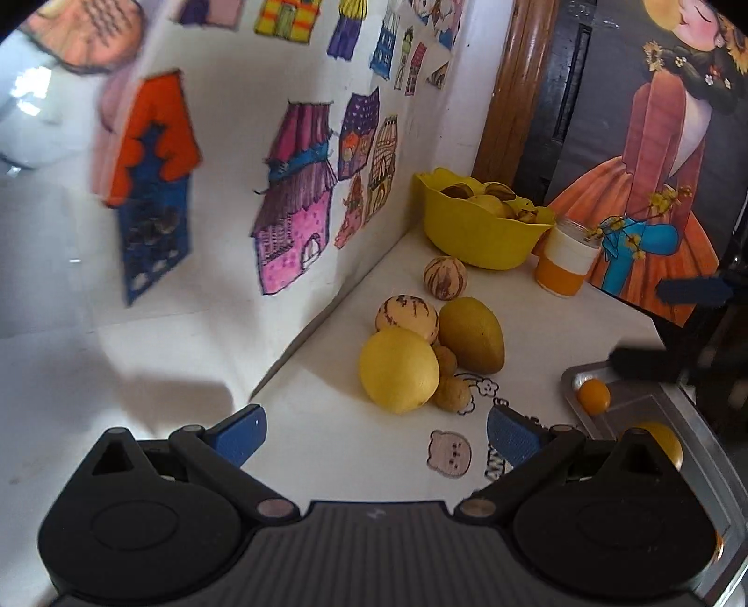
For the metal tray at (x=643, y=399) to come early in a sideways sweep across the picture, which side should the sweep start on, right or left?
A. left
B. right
B
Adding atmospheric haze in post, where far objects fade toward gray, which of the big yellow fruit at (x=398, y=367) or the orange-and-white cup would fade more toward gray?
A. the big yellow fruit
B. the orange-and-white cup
B
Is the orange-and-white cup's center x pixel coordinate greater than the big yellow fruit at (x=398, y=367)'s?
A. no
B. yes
B
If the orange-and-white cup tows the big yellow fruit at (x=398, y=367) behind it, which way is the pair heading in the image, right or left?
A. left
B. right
B
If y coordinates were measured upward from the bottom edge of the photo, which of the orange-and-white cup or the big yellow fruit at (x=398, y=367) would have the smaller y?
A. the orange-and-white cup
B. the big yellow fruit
B
